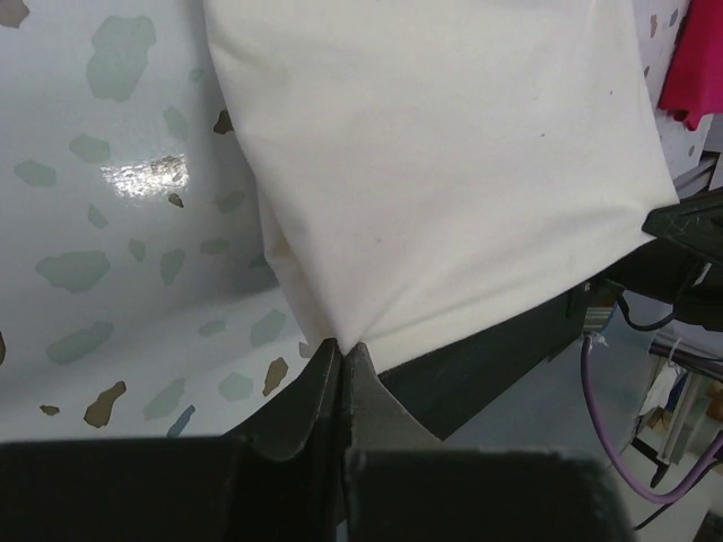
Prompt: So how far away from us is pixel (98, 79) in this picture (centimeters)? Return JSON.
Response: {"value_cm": 12.9}

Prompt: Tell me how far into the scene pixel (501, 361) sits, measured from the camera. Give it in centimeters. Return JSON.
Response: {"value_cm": 36.6}

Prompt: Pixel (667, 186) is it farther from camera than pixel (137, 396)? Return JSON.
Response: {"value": true}

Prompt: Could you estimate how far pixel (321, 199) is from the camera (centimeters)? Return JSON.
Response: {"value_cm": 16.4}

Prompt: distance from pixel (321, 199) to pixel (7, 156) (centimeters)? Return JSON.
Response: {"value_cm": 9.4}

